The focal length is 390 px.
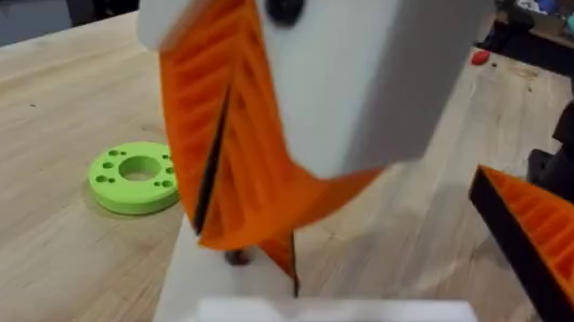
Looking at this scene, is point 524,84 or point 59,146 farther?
point 524,84

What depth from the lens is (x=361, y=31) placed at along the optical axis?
70 mm

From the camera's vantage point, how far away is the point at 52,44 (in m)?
0.581

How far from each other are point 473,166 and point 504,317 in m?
0.220

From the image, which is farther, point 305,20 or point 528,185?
point 528,185

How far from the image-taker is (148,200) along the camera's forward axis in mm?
349

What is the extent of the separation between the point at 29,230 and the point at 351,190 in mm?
327

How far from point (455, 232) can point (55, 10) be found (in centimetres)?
151.0

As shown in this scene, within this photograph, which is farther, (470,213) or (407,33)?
(470,213)

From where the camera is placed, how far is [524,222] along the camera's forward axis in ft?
0.420

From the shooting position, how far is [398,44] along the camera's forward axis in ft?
0.228

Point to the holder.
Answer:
[218, 297]

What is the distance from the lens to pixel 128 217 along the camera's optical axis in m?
0.355

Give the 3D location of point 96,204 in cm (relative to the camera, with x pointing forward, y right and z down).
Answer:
(36.0, -17.3, 3.9)

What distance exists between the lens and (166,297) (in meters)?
0.113

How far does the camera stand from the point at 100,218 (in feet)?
1.144

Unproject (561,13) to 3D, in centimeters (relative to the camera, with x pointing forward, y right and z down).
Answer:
(163.0, 114.4, -61.4)

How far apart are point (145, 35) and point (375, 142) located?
0.307 feet
